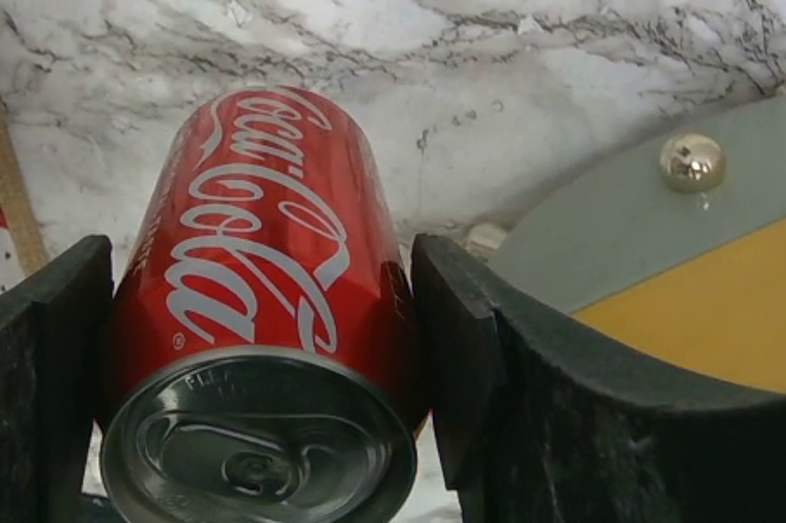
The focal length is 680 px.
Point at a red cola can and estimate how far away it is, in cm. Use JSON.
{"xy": [265, 406], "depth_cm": 10.9}
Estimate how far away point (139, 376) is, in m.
0.107
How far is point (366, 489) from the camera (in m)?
0.116
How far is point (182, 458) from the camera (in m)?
0.112
